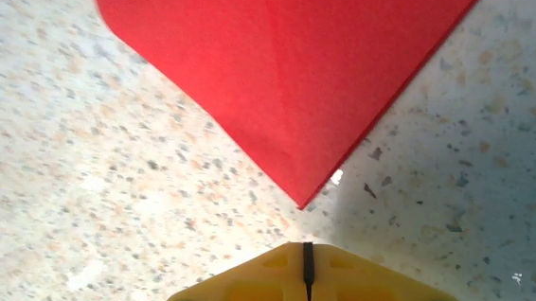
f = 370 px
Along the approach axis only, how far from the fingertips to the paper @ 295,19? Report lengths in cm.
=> 2.3cm
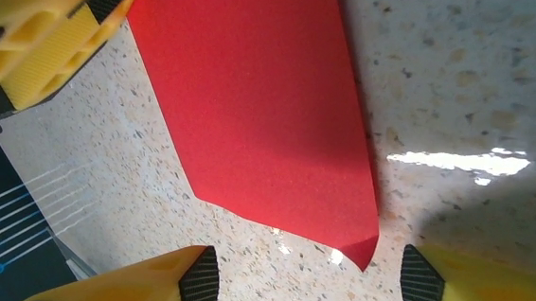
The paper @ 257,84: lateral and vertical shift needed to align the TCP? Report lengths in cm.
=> 1.5cm left, 3.6cm up
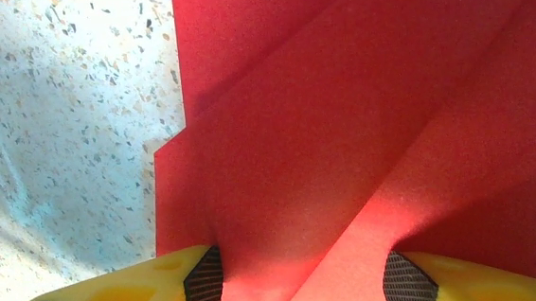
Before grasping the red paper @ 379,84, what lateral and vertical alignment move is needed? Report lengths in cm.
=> 1.3cm right, 4.7cm up
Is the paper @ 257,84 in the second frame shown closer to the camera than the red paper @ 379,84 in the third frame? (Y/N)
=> N
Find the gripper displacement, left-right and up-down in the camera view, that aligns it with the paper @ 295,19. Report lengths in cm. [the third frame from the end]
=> 0.4cm left, 5.6cm up
